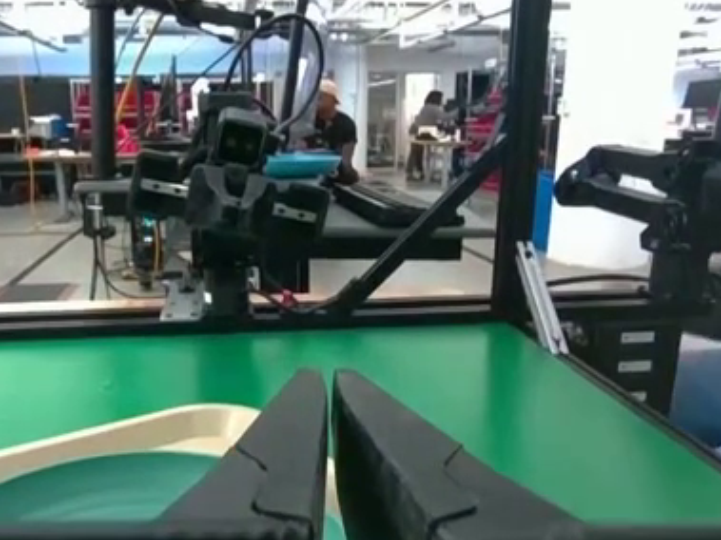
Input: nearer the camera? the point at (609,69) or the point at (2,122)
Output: The point at (609,69).
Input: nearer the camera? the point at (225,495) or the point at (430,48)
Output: The point at (225,495).
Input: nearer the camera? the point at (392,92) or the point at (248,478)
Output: The point at (248,478).
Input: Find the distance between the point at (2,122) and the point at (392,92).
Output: 287 centimeters.
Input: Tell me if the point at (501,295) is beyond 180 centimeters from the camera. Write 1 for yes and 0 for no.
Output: 0
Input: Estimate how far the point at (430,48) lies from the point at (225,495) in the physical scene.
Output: 462 centimeters.
